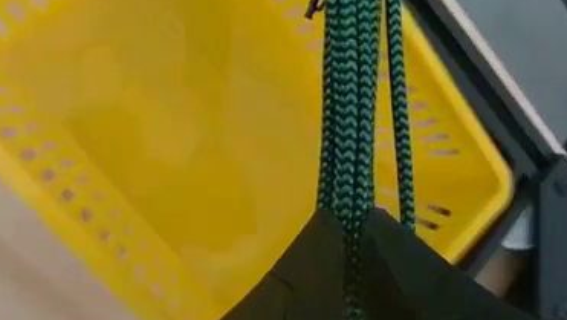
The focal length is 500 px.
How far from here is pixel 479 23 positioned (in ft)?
4.109

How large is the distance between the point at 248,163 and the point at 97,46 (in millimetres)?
67

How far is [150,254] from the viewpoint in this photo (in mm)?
174

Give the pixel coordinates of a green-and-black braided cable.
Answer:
[355, 51]

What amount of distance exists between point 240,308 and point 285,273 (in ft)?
0.037

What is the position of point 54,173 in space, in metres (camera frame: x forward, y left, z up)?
(0.138, 0.063, -0.004)

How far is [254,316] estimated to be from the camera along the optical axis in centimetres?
6.2

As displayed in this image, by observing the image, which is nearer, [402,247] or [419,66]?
[402,247]

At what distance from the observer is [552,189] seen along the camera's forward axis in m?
0.214

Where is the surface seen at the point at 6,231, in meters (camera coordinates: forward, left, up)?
(0.165, 0.090, -0.023)

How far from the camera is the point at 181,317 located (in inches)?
5.62

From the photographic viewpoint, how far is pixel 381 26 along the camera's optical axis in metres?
0.115

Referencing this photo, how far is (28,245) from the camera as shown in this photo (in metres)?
0.167

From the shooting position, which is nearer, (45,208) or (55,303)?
(45,208)

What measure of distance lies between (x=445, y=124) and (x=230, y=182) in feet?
0.264

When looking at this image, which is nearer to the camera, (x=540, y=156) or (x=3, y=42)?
(x=3, y=42)

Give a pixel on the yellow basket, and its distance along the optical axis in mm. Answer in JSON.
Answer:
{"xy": [124, 127], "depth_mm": 174}

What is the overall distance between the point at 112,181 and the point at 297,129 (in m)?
0.070

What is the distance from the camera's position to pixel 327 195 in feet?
0.350
